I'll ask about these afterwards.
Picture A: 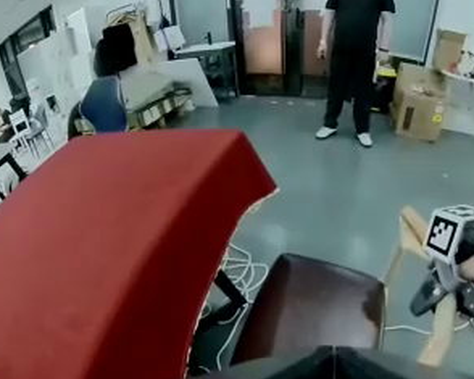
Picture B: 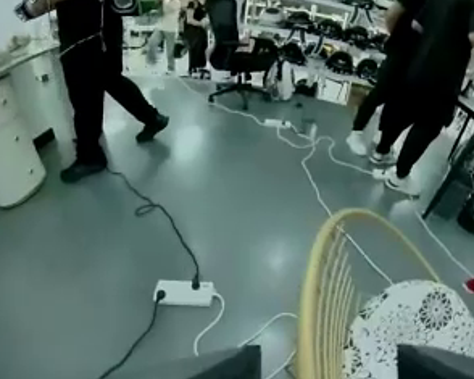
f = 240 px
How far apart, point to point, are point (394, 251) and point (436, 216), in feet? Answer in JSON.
{"result_ft": 1.8}
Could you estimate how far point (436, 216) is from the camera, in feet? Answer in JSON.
{"result_ft": 4.0}
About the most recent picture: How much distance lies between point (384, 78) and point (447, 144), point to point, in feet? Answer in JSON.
{"result_ft": 4.9}
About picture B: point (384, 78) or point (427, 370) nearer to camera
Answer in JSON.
{"result": "point (427, 370)"}
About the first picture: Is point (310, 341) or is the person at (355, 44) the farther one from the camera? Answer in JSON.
{"result": "person at (355, 44)"}
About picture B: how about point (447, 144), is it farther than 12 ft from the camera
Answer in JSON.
{"result": false}
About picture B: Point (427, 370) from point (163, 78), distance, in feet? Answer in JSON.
{"result_ft": 12.5}
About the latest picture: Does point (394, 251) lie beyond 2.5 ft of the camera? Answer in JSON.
{"result": true}
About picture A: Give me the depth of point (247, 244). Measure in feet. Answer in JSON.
{"result_ft": 4.4}
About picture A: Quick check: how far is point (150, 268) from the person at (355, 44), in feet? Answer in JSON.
{"result_ft": 6.8}
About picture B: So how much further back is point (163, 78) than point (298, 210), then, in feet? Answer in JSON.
{"result_ft": 6.8}
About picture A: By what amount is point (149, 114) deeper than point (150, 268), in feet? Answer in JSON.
{"result_ft": 8.2}
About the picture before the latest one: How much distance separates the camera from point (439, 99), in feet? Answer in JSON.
{"result_ft": 5.7}
